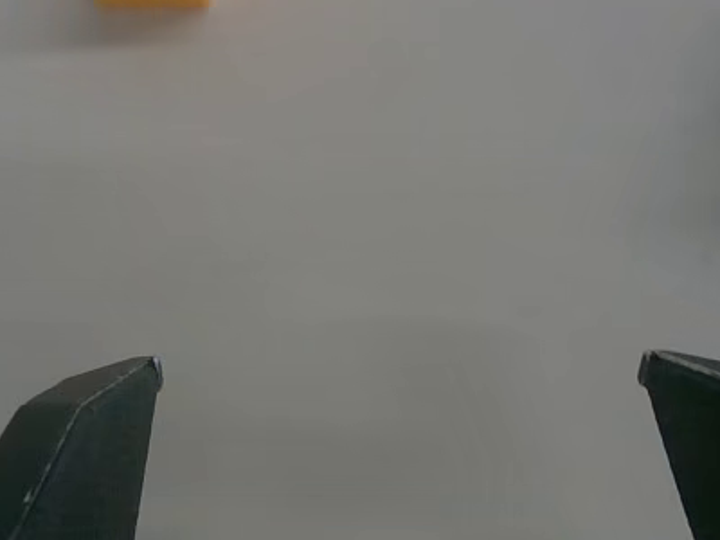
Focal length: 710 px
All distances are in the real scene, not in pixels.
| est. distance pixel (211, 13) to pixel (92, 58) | 3 centimetres |
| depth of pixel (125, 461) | 8 centimetres |
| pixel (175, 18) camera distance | 18 centimetres |
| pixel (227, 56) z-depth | 17 centimetres |
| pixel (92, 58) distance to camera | 17 centimetres |
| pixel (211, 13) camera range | 18 centimetres |
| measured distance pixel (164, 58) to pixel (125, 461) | 12 centimetres |
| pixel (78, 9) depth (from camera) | 18 centimetres |
